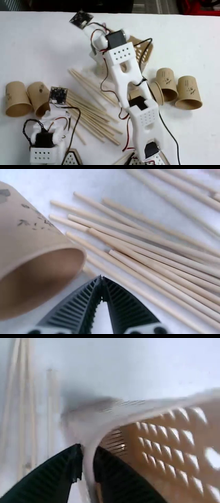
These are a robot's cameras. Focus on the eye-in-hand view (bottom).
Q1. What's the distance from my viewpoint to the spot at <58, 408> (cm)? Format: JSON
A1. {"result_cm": 24.6}

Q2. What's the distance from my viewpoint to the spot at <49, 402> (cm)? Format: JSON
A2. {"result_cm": 24.4}

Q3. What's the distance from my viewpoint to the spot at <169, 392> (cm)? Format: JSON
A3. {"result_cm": 27.6}

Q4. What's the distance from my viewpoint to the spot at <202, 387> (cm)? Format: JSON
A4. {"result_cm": 28.6}

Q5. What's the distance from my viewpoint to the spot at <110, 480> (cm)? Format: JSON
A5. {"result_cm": 10.8}

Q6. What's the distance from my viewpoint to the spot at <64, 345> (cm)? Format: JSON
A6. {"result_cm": 24.5}

